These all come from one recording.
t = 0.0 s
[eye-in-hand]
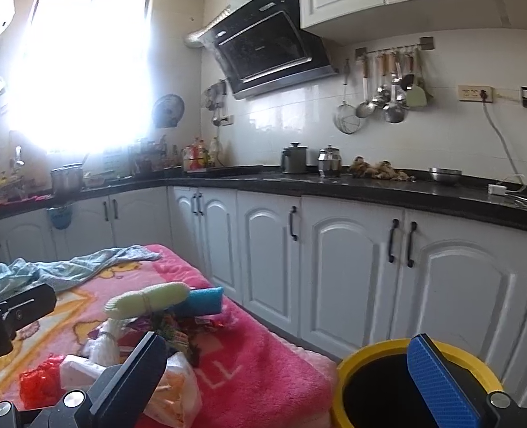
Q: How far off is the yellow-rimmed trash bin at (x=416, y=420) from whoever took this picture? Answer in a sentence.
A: The estimated depth of the yellow-rimmed trash bin at (x=416, y=420) from the camera is 411 mm.
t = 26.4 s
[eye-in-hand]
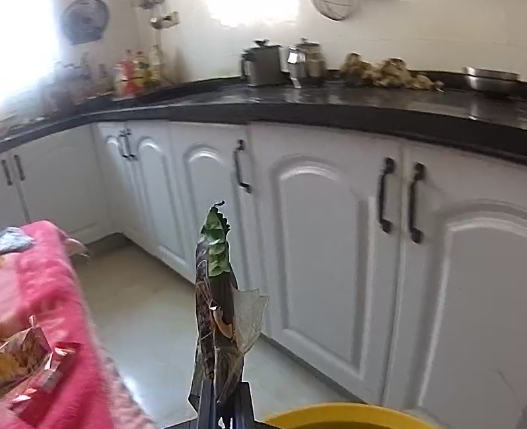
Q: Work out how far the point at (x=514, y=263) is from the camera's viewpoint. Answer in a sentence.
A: From where the picture was taken, the point at (x=514, y=263) is about 488 mm away.
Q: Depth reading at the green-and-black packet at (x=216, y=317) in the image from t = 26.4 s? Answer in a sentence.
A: The estimated depth of the green-and-black packet at (x=216, y=317) in the image from t = 26.4 s from the camera is 117 mm.
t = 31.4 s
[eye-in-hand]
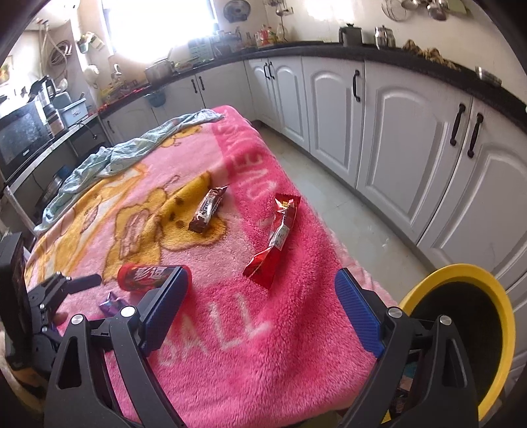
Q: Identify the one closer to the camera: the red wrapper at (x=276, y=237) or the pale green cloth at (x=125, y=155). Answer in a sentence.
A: Depth-wise, of the red wrapper at (x=276, y=237) and the pale green cloth at (x=125, y=155), the nearer is the red wrapper.
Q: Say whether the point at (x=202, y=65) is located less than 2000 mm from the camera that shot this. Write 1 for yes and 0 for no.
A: 1
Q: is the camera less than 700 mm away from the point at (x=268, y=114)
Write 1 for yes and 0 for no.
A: 0
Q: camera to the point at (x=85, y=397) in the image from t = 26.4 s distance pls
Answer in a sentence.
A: From the lens, the point at (x=85, y=397) in the image from t = 26.4 s is about 317 mm away.
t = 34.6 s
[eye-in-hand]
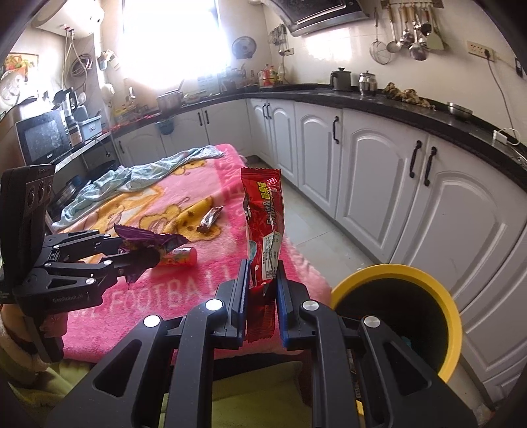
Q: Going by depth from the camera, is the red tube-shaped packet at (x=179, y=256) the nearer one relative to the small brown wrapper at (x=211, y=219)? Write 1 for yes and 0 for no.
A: 1
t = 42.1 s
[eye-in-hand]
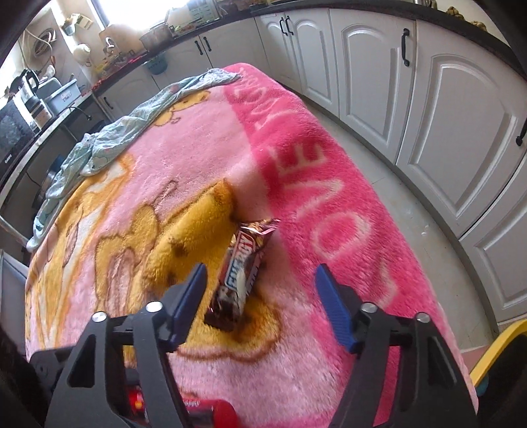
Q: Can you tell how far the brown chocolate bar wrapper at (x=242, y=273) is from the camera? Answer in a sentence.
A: From the lens, the brown chocolate bar wrapper at (x=242, y=273) is about 127 mm away.
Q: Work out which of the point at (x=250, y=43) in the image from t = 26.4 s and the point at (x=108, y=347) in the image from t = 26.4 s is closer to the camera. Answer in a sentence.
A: The nearer to the camera, of the point at (x=250, y=43) in the image from t = 26.4 s and the point at (x=108, y=347) in the image from t = 26.4 s, is the point at (x=108, y=347) in the image from t = 26.4 s.
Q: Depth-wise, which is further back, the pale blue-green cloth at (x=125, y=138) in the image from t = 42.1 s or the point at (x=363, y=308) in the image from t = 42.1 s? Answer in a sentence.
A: Checking the pale blue-green cloth at (x=125, y=138) in the image from t = 42.1 s against the point at (x=363, y=308) in the image from t = 42.1 s, the farther from the camera turns out to be the pale blue-green cloth at (x=125, y=138) in the image from t = 42.1 s.
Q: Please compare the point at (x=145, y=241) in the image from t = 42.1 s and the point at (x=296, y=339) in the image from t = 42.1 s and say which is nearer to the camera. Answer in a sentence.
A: Of the two, the point at (x=145, y=241) in the image from t = 42.1 s and the point at (x=296, y=339) in the image from t = 42.1 s, the one nearest the camera is the point at (x=296, y=339) in the image from t = 42.1 s.
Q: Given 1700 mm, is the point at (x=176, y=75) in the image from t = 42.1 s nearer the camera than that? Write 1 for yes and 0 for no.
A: 1
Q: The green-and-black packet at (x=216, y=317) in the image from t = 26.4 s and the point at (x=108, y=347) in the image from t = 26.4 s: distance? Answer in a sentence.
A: The real-world distance between the green-and-black packet at (x=216, y=317) in the image from t = 26.4 s and the point at (x=108, y=347) in the image from t = 26.4 s is approximately 1348 mm.
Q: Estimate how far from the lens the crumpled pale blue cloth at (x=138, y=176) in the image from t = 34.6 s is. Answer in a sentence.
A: Measured from the camera, the crumpled pale blue cloth at (x=138, y=176) in the image from t = 34.6 s is 623 mm away.
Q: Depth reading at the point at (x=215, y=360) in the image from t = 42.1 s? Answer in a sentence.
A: By my estimate, the point at (x=215, y=360) in the image from t = 42.1 s is 107 mm from the camera.
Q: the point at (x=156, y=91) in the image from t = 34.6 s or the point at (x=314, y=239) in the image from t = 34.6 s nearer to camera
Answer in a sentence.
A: Comparing the point at (x=156, y=91) in the image from t = 34.6 s with the point at (x=314, y=239) in the image from t = 34.6 s, the nearer to the camera is the point at (x=314, y=239) in the image from t = 34.6 s.
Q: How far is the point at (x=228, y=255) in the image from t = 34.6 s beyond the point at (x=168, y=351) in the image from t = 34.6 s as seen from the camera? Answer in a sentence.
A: Subtracting the depth of the point at (x=168, y=351) in the image from t = 34.6 s from that of the point at (x=228, y=255) in the image from t = 34.6 s gives 267 mm.
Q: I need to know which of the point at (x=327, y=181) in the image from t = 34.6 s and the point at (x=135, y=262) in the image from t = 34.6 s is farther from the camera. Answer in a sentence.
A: Of the point at (x=327, y=181) in the image from t = 34.6 s and the point at (x=135, y=262) in the image from t = 34.6 s, the camera is farther from the point at (x=327, y=181) in the image from t = 34.6 s.
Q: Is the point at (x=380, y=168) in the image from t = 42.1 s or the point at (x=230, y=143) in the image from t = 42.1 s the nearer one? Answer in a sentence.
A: Between the point at (x=380, y=168) in the image from t = 42.1 s and the point at (x=230, y=143) in the image from t = 42.1 s, the lens is nearest to the point at (x=230, y=143) in the image from t = 42.1 s.
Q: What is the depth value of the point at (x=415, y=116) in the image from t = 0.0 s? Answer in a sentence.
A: The range from the camera to the point at (x=415, y=116) in the image from t = 0.0 s is 1187 mm.
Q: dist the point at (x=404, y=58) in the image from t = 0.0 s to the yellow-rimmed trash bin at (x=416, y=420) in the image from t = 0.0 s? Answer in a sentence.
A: The distance of the point at (x=404, y=58) in the image from t = 0.0 s from the yellow-rimmed trash bin at (x=416, y=420) in the image from t = 0.0 s is about 1429 mm.
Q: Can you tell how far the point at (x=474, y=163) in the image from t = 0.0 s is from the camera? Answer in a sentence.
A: The camera sees the point at (x=474, y=163) in the image from t = 0.0 s at a depth of 1001 mm.
